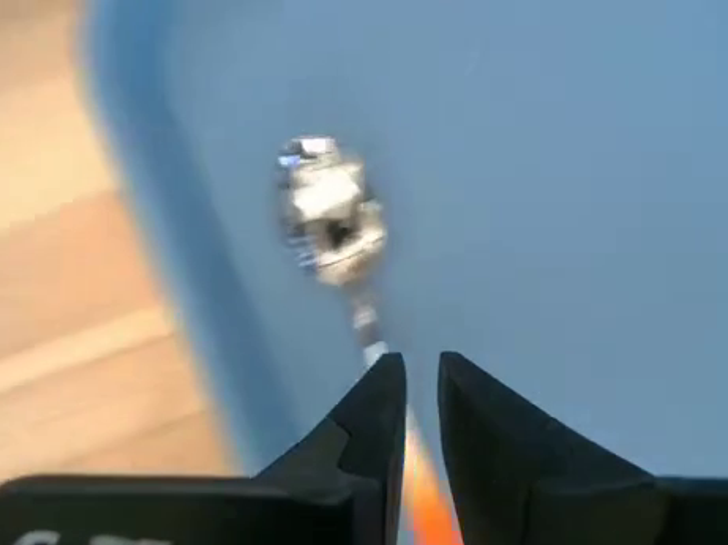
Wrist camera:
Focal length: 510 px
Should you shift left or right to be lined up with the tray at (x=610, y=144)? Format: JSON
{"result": "right"}
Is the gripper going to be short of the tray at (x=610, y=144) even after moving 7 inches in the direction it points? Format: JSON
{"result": false}
